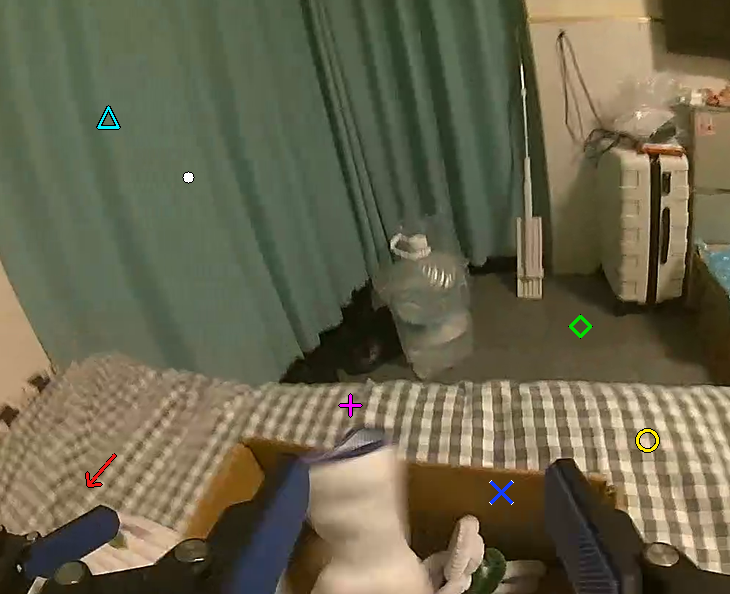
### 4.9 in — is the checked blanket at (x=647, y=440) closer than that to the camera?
No.

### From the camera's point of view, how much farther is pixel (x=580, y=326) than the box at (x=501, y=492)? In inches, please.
52.9 in.

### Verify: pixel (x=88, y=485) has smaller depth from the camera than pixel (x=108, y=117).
Yes.

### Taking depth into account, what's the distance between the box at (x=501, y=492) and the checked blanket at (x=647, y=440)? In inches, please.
6.7 in.

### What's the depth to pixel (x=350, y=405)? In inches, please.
16.9 in.

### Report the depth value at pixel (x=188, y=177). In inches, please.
45.7 in.

